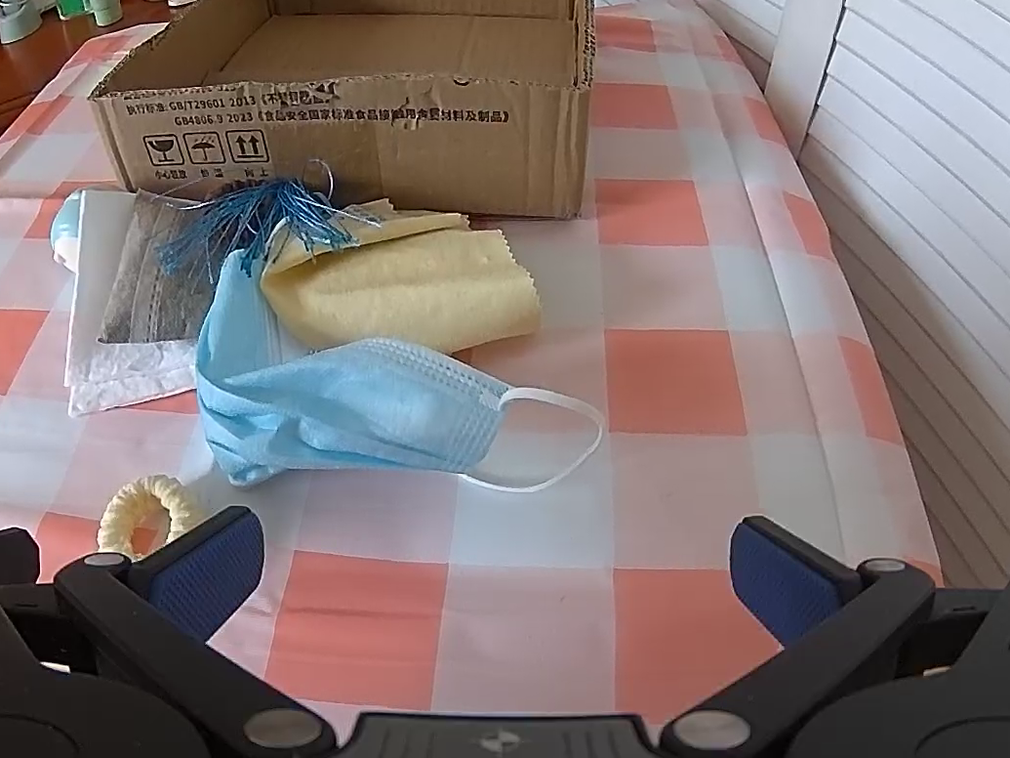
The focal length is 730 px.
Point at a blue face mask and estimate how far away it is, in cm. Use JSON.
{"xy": [364, 404], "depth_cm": 22.9}
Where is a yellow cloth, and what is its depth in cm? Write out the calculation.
Position in the image: (428, 281)
Edge pixels: (265, 271), (531, 279)
Apparent size = √((531 - 265)² + (279 - 271)²) = 266 px
Physical size ≈ 10.6 cm
Distance from the camera = focal length × physical size / apparent size = 730 × 10.6 / 266 = 29.1 cm
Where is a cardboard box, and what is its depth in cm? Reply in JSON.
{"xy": [364, 83], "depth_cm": 30.7}
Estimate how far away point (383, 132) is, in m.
0.326
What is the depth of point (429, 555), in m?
0.246
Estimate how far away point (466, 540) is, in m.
0.250
